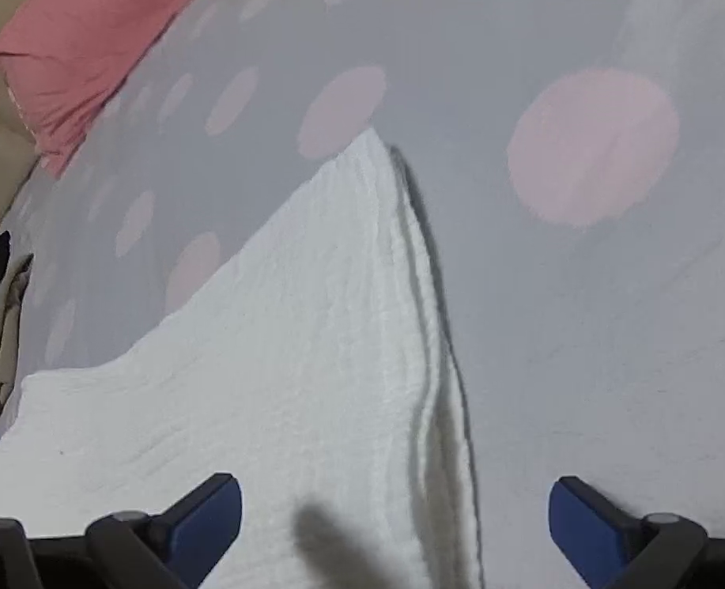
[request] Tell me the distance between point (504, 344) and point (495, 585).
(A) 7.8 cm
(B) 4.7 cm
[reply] A
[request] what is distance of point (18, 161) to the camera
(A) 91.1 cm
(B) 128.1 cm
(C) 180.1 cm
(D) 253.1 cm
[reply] B
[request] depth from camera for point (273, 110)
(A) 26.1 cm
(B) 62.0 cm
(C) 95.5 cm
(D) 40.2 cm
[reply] D
